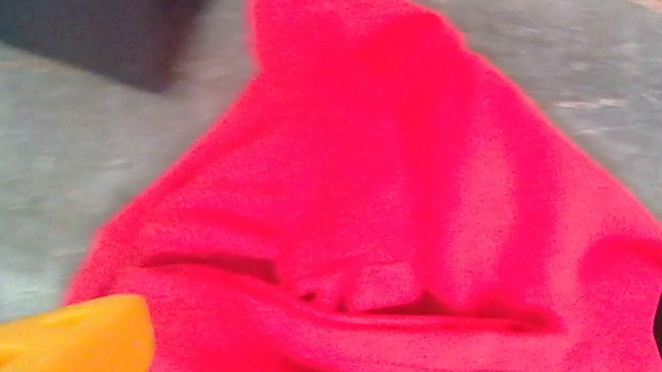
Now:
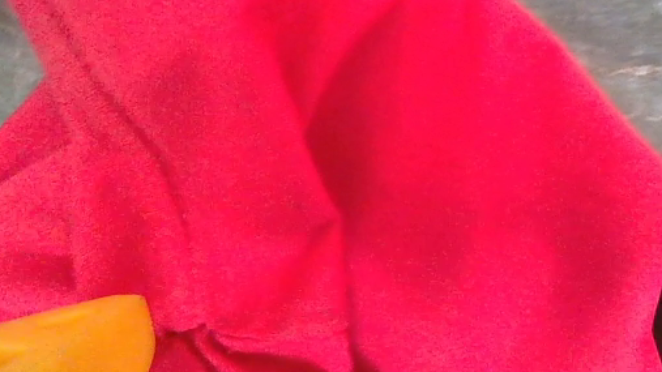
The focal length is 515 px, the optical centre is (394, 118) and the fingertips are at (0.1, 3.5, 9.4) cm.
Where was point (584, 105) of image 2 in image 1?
[535, 126]
